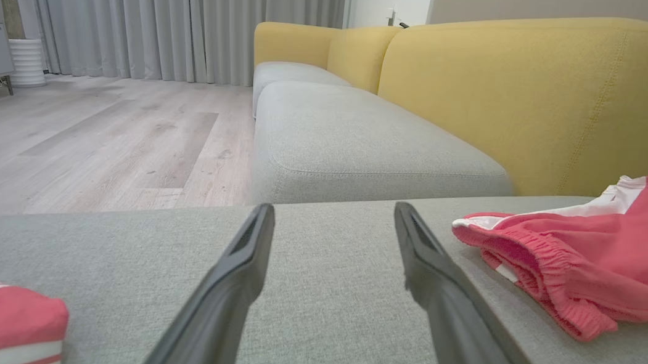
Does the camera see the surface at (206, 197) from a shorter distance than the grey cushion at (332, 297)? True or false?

false

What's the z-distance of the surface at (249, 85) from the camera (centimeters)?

approx. 342.2 centimeters

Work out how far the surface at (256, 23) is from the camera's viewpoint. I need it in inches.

approx. 126.8 inches

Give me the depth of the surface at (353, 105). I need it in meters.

approx. 1.013 meters

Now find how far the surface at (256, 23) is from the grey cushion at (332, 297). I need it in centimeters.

approx. 356.4 centimeters

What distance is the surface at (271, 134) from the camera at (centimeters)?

approx. 72.4 centimeters

